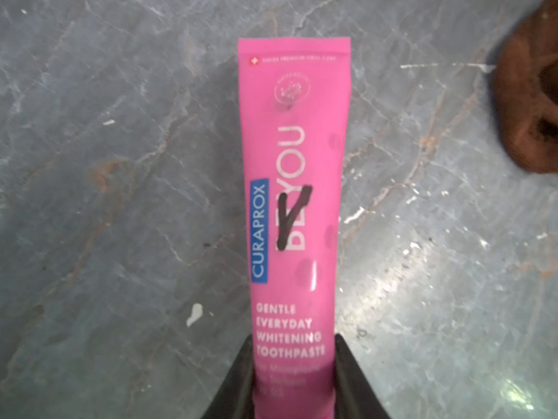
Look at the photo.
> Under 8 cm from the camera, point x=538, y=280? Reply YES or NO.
NO
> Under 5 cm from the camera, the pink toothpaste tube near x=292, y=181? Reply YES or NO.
NO
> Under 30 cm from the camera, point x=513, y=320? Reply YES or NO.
YES
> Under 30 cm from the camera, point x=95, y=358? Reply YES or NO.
YES
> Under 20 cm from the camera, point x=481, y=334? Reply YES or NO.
YES
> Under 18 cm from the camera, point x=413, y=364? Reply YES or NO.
YES
